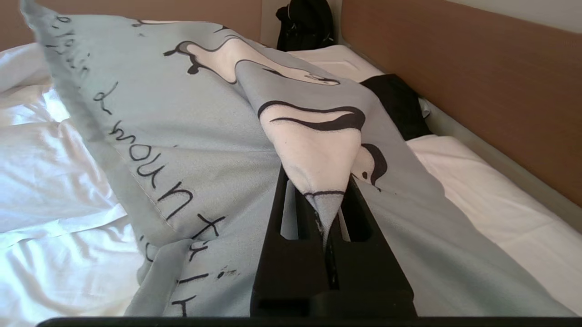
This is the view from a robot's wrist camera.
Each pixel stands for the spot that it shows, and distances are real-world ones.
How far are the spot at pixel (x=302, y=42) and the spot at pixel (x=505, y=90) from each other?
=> 123.9 cm
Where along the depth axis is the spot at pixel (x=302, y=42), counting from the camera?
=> 173.7 cm
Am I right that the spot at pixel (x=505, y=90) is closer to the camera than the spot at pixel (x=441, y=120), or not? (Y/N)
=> Y
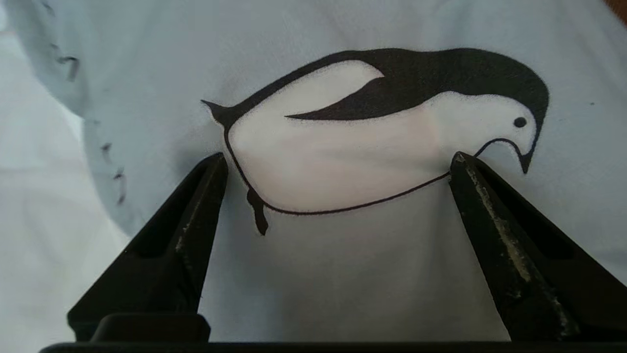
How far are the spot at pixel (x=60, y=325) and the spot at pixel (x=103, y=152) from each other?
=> 18.1 cm
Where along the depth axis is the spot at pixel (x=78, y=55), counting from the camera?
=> 14.7 cm
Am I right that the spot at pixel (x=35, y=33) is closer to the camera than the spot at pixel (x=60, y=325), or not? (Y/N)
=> Y
